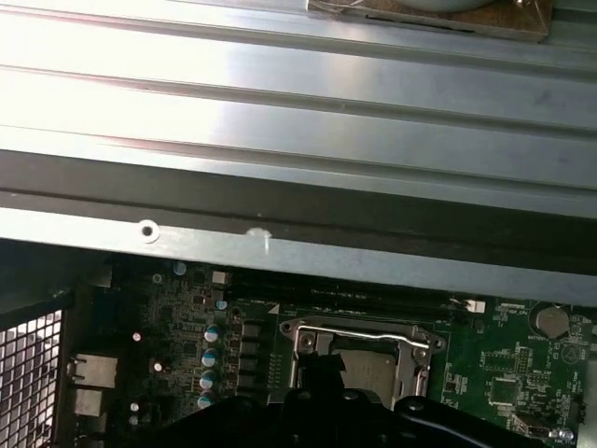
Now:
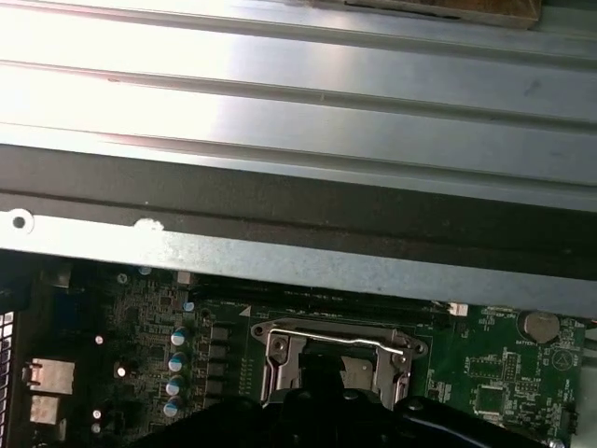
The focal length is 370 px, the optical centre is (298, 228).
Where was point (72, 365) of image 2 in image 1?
[115, 360]
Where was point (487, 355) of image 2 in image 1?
[501, 349]
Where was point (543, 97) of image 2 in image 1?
[552, 107]
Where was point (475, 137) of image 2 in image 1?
[488, 144]
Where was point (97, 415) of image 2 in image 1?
[135, 408]
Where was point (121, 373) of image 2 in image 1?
[158, 368]
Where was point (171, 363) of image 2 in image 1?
[204, 359]
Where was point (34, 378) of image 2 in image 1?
[78, 372]
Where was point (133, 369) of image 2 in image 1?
[168, 364]
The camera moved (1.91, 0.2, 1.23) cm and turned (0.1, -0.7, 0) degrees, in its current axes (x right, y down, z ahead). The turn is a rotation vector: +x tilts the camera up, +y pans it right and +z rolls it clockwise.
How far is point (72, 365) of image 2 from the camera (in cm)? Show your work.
In image 1: (115, 360)
Lens distortion: small
Without the rotation = (115, 360) rotated by (-0.1, 0.7, 0) degrees = (120, 360)
Shift in x = 120 - 72 = 48 px
Pixels from centre = 120 - 298 = -178 px
Depth = (focal length * move right - pixels from centre * move ahead) / shift = (370 * 1.91 - (-178) * 1.23) / 48 = (706.7 - (-218.94)) / 48 = 925.64 / 48 = 19.3 cm
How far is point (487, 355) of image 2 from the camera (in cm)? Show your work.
In image 1: (501, 349)
Lens distortion: small
Without the rotation = (501, 349) rotated by (-0.1, 0.7, 0) degrees = (507, 351)
Shift in x = 507 - 487 = 20 px
Pixels from centre = 507 - 298 = 209 px
Depth = (focal length * move right - pixels from centre * move ahead) / shift = (370 * 1.91 - 209 * 1.23) / 20 = (706.7 - 257.07) / 20 = 449.63 / 20 = 22.5 cm
